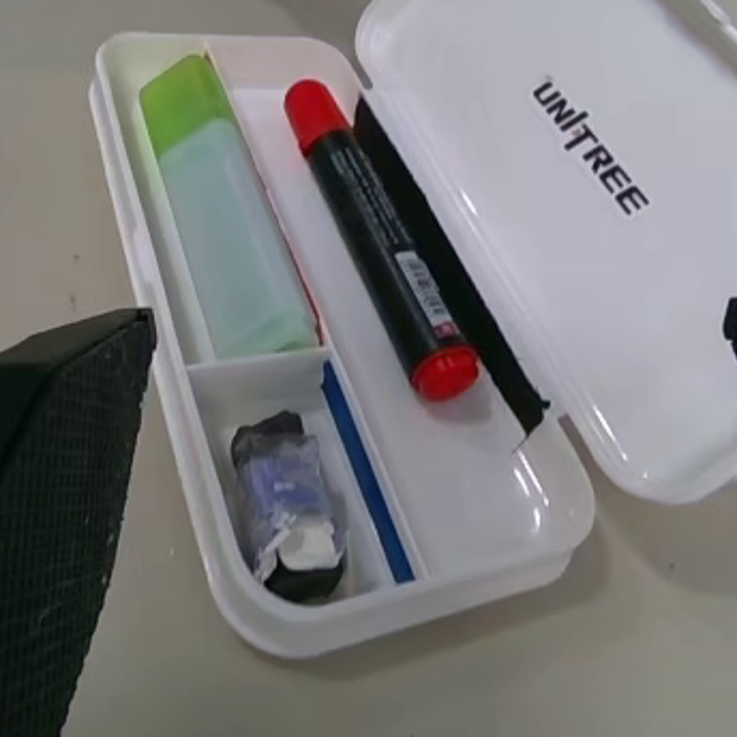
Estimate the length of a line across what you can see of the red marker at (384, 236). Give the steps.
Actual size ≈ 1.7 cm
Edges: (351, 253), (403, 227)
Size in pixels = √((403 − 351)² + (253 − 227)²) = 58 px
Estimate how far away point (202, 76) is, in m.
0.27
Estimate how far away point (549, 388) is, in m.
0.23
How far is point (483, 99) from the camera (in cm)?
28.3
